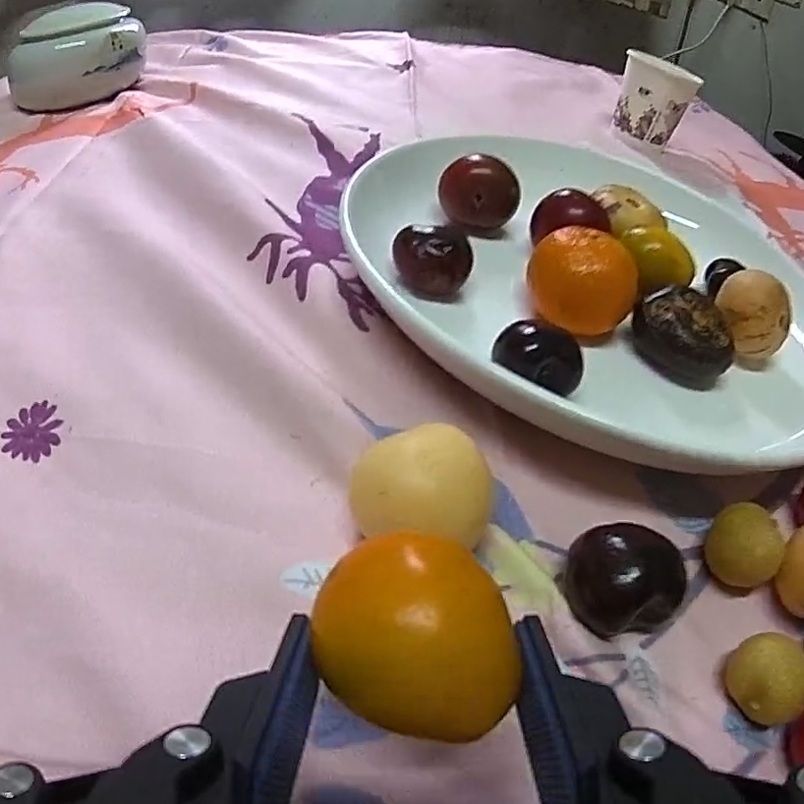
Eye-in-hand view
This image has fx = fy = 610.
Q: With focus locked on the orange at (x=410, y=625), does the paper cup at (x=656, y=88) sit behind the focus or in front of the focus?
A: Behind the focus
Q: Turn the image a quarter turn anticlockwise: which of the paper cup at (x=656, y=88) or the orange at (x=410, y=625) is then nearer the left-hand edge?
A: The paper cup
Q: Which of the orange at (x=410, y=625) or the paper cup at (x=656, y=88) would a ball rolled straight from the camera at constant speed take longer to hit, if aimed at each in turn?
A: The paper cup
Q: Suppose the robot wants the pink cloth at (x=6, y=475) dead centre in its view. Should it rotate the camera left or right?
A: Left
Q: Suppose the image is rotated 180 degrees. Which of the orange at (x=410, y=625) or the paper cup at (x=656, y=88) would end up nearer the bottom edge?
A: The paper cup
